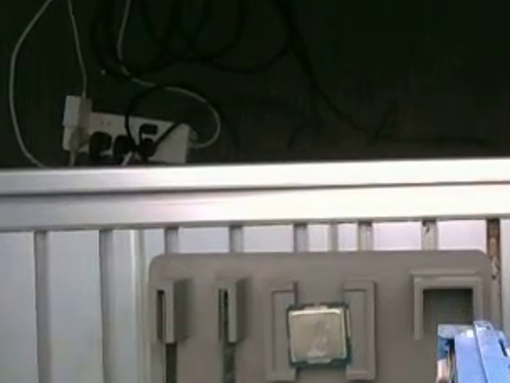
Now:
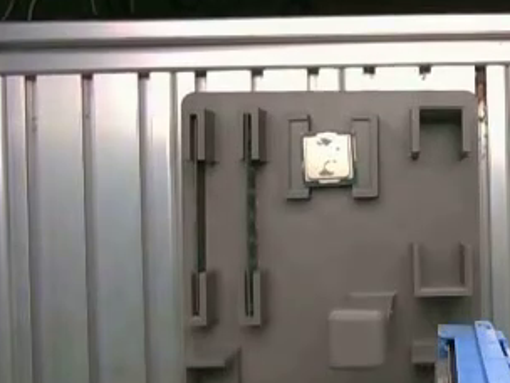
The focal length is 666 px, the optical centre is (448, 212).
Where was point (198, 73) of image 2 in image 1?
[169, 229]
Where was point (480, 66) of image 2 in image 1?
[493, 219]
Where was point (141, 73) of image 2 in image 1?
[103, 229]
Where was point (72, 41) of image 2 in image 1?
[24, 193]
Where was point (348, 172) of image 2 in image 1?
[340, 351]
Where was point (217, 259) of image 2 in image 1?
out of view
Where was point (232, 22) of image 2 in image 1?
[207, 171]
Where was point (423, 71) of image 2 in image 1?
[427, 225]
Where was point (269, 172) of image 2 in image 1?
[249, 350]
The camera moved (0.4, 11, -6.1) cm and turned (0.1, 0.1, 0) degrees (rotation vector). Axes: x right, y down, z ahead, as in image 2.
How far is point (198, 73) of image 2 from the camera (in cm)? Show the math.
Match in image 1: (169, 229)
Lens distortion: small
With the camera's turn undone = (169, 229) rotated by (-0.1, -0.1, 0) degrees = (168, 230)
Shift in y = 230 − 73 = 157 px
Pixels from centre = 230 − 212 = 18 px
Depth = (focal length × move down − pixels from centre × move ahead) ÷ shift = (666 × 11 − 18 × (-6.1)) ÷ 157 = (7326 − (-109.8)) ÷ 157 = 7435.8 ÷ 157 = 47.4 cm
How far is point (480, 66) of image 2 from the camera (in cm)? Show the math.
Match in image 1: (493, 219)
Lens distortion: small
With the camera's turn undone = (493, 219) rotated by (-0.1, -0.1, 0) degrees = (492, 220)
Shift in y = 220 − 66 = 154 px
Pixels from centre = 220 − 212 = 8 px
Depth = (focal length × move down − pixels from centre × move ahead) ÷ shift = (666 × 11 − 8 × (-6.1)) ÷ 154 = (7326 − (-48.8)) ÷ 154 = 7374.8 ÷ 154 = 47.9 cm
